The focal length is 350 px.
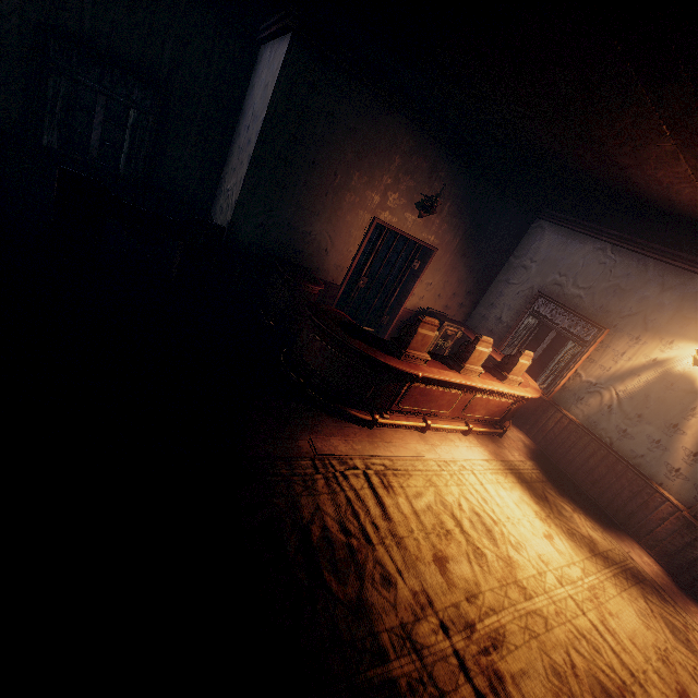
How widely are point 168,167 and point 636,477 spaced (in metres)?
9.41

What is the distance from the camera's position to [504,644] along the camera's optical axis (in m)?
2.82

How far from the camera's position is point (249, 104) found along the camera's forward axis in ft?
18.9

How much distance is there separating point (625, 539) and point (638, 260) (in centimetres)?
454

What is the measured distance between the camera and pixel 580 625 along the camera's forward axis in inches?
132

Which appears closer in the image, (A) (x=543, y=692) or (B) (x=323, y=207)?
(A) (x=543, y=692)

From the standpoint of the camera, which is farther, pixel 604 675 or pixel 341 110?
pixel 341 110

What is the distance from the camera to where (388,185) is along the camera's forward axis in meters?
5.98

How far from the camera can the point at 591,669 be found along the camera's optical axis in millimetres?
2998

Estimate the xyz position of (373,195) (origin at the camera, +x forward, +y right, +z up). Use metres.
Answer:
(5.97, 0.42, 2.62)

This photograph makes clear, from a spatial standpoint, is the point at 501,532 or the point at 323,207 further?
the point at 323,207

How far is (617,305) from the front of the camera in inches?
242

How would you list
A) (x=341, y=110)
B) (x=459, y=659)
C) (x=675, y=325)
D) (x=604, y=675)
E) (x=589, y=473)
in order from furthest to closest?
(x=589, y=473) → (x=675, y=325) → (x=341, y=110) → (x=604, y=675) → (x=459, y=659)

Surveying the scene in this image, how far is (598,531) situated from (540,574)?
2075 millimetres

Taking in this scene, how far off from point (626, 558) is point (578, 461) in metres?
1.66

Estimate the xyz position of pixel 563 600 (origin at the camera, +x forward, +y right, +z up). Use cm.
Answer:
(354, 217, -255)

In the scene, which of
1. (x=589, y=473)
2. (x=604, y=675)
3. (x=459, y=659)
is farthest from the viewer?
(x=589, y=473)

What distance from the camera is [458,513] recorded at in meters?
3.93

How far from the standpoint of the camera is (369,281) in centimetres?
927

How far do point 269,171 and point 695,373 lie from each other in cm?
698

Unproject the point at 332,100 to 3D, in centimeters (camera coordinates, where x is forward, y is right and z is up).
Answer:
(495, -24, 352)

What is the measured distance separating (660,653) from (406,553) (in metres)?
2.95

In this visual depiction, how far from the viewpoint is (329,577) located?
262 centimetres
